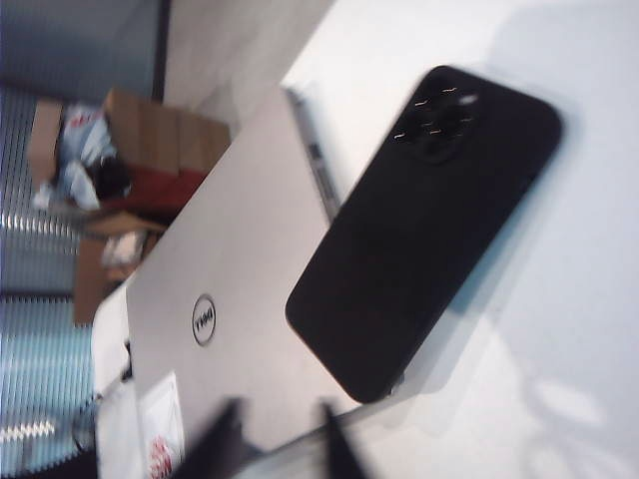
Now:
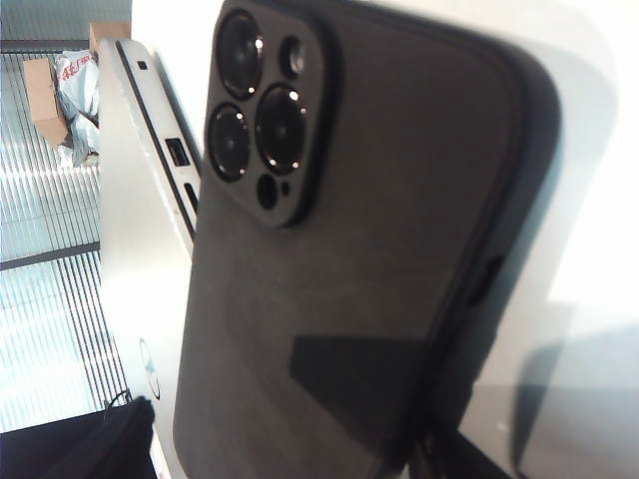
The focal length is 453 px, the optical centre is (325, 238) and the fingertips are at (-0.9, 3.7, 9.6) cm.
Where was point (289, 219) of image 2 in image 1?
[445, 158]
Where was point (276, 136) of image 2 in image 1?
[446, 125]
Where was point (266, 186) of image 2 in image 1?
[432, 146]
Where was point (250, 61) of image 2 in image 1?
[441, 96]
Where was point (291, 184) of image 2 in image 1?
[451, 144]
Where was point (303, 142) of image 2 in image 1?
[462, 128]
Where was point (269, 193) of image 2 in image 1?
[433, 149]
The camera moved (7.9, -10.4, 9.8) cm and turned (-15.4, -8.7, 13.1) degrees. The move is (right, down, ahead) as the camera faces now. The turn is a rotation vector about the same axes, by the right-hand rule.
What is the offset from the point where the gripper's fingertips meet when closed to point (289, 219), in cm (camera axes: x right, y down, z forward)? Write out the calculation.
Same point in image 1: (445, 158)
Lens distortion: small
Without the rotation = (445, 158) rotated by (15.4, 8.7, -13.1) degrees = (498, -24)
Disparity in y = -24 - 219 = -243 px
Pixels from centre = -24 - 238 = -262 px
Depth = (focal length * move down - pixels from centre * move ahead) / disparity = (453 * (-10.4) - (-262) * 9.8) / (-243) = (-4711.2 - (-2567.6)) / (-243) = -2143.6 / (-243) = 8.8 cm
Right of the camera = (x - centre x) * depth / focal length = (289 - 325) * 8.8 / 453 = -0.7 cm
Down from the camera = (y - centre y) * depth / focal length = (219 - 238) * 8.8 / 453 = -0.4 cm
Offset = (right, down, depth) - fingertips = (-0.7, -0.4, 8.8) - (-0.9, 3.7, 9.6) = (0.2, -4.1, -0.8) cm
Would closing now pinch that exact spot? no
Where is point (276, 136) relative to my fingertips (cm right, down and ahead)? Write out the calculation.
Same point in image 1: (446, 125)
Lens distortion: small
Without the rotation = (446, 125) rotated by (15.4, 8.7, -13.1) degrees = (494, -67)
Disparity in x = 494 - 276 = 218 px
Pixels from centre = 494 - 325 = 169 px
Depth = (focal length * move right - pixels from centre * move ahead) / disparity = (453 * 7.9 - 169 * 9.8) / 218 = (3578.7 - 1656.2) / 218 = 1922.5 / 218 = 8.8 cm
Right of the camera = (x - centre x) * depth / focal length = (276 - 325) * 8.8 / 453 = -1.0 cm
Down from the camera = (y - centre y) * depth / focal length = (136 - 238) * 8.8 / 453 = -2.0 cm
Offset = (right, down, depth) - fingertips = (-1.0, -2.0, 8.8) - (-0.9, 3.7, 9.6) = (-0.1, -5.7, -0.8) cm
Would closing now pinch that exact spot? no
